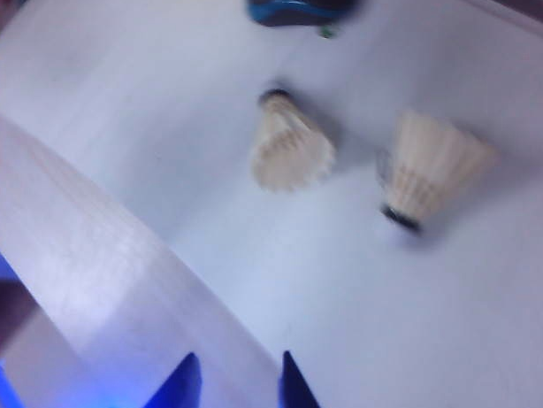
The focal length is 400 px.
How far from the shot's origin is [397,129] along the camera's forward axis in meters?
0.294

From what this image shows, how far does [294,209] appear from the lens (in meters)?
0.309

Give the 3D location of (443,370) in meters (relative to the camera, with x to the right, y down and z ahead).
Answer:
(0.108, 0.104, 0.252)

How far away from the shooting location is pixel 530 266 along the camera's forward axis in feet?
0.818

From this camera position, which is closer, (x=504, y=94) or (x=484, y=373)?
(x=484, y=373)

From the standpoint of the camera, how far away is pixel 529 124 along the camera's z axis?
0.269 m

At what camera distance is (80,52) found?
42.6cm

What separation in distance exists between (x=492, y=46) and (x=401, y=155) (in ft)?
0.370

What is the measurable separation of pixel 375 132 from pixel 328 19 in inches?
4.04

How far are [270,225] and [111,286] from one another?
19.9 centimetres

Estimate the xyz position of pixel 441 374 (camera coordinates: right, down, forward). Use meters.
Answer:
(0.106, 0.107, 0.251)

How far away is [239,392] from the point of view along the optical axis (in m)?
0.345

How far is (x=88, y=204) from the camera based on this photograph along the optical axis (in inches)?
17.47

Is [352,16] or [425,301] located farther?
[352,16]

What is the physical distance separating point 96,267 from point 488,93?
0.389 m

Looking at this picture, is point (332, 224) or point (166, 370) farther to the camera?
point (166, 370)

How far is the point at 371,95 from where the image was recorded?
0.311 meters

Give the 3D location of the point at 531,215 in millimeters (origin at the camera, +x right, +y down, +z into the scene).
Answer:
(167, 7, 256)

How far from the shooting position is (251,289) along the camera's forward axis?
0.997 feet

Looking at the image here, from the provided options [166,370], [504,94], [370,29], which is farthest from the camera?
[166,370]

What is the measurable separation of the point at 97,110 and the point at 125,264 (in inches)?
6.09

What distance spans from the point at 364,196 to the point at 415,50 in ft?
0.399

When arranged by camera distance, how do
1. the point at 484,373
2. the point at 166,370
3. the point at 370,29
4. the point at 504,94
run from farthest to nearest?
the point at 166,370, the point at 370,29, the point at 504,94, the point at 484,373
